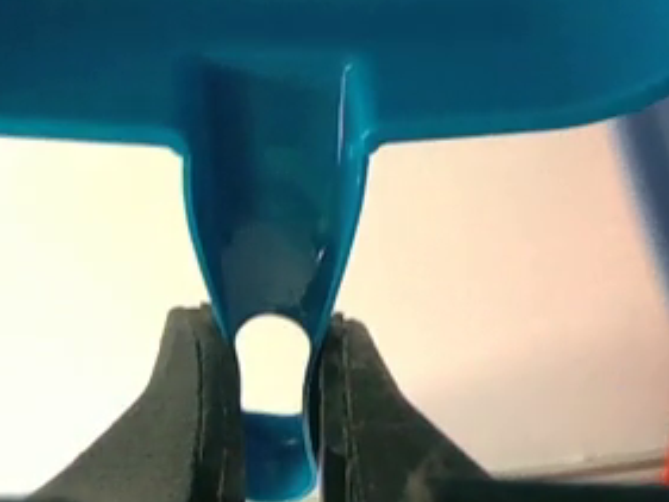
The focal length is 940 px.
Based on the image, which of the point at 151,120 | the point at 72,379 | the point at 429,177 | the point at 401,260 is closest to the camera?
the point at 151,120

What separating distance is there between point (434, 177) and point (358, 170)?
0.522 m

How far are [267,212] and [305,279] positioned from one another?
12mm

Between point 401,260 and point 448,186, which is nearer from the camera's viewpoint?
point 448,186

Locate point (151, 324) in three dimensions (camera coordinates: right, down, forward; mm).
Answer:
(-139, 56, 710)

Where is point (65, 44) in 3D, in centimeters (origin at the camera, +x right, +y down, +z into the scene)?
(-3.2, -2.5, 11.0)

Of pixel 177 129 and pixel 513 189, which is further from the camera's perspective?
pixel 513 189

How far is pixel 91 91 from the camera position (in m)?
0.108

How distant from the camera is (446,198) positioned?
64.1 centimetres

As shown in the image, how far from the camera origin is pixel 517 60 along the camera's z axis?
108mm

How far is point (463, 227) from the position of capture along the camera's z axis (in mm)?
664

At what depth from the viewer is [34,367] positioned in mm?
735

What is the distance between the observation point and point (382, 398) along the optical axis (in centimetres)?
10.2

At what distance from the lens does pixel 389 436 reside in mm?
91

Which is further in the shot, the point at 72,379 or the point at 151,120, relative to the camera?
the point at 72,379

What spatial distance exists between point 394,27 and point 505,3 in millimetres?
14

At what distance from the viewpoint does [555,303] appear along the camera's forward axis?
0.731 meters

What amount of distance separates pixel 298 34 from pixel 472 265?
59.2 centimetres

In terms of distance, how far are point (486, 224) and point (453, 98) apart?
0.565 metres

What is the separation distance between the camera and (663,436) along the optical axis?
2.910ft

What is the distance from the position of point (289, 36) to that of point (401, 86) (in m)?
0.016

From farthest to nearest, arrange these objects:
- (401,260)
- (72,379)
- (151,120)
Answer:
(72,379) → (401,260) → (151,120)

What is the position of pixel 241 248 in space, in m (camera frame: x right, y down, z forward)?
(-0.012, 0.000, 0.124)
